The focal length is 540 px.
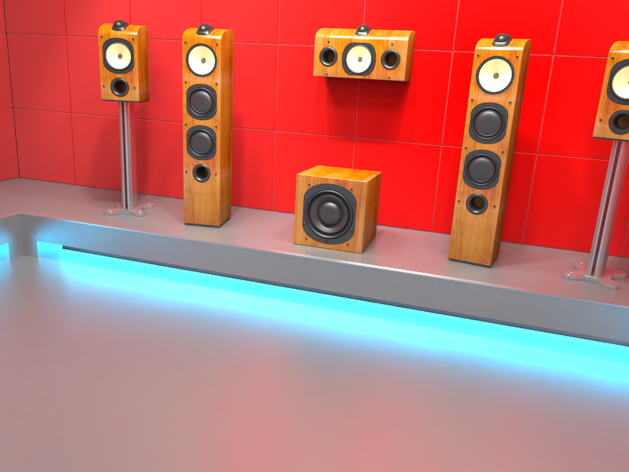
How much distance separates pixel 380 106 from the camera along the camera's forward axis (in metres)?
3.09

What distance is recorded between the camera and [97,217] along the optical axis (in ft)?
10.0

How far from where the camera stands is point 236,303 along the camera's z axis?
263 centimetres

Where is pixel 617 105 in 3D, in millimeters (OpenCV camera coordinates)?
(1258, -542, 2260)

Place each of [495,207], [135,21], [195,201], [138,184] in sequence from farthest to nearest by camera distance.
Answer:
1. [138,184]
2. [135,21]
3. [195,201]
4. [495,207]

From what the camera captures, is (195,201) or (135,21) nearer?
(195,201)

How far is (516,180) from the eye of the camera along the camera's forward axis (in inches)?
117

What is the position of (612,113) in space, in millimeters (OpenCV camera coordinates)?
(1245, -512, 2278)

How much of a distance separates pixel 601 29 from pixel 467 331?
163cm

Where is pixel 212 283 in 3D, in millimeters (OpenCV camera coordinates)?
(-537, 248, 2878)

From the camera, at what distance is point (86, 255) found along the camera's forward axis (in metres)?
3.18

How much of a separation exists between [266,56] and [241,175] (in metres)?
0.74

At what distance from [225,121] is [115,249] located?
90cm

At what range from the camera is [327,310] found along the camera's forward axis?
8.58 feet

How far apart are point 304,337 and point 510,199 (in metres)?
1.45

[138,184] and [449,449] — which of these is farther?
[138,184]

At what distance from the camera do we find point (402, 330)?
2452 millimetres

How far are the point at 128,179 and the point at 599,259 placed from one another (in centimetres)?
249

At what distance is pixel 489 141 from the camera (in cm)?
245

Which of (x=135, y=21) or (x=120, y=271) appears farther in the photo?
(x=135, y=21)

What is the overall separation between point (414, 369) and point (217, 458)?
0.88m

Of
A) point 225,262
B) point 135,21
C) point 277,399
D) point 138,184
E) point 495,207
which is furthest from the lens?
point 138,184

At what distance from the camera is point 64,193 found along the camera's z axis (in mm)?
3583
